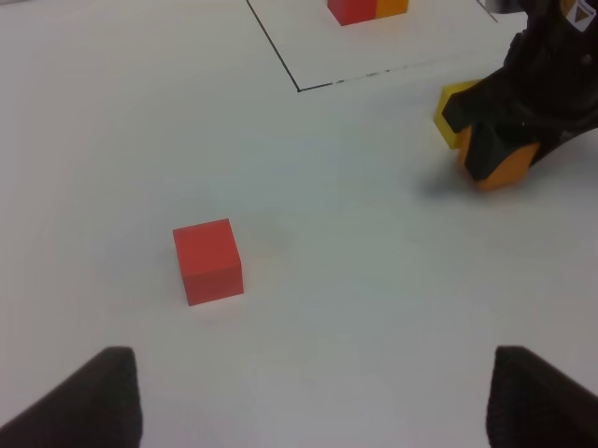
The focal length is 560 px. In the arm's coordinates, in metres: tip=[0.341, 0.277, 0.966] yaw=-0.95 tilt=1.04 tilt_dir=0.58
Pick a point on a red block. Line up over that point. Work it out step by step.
Red block: pixel (206, 246)
Spot straight below the gripper: below the image
Gap right in the image: about -0.054 m
Gap up in the image: about 0.168 m
Image right, in the arm's axes = (cos(yaw), sin(yaw)) = (cos(-0.95), sin(-0.95)) = (0.582, -0.813)
Image up, in the arm's axes = (-sin(yaw), cos(yaw)) = (0.813, 0.582)
Move = gap right * image right + gap up * image up = -0.054 * (0.582, -0.813) + 0.168 * (0.813, 0.582) = (0.105, 0.142) m
New position = tip + move = (0.341, 0.277) + (0.105, 0.142) = (0.446, 0.419) m
Distance to move = sqrt(0.105^2 + 0.142^2) = 0.177 m
Already lined up (within 0.02 m)? 0.177 >= 0.02, so no
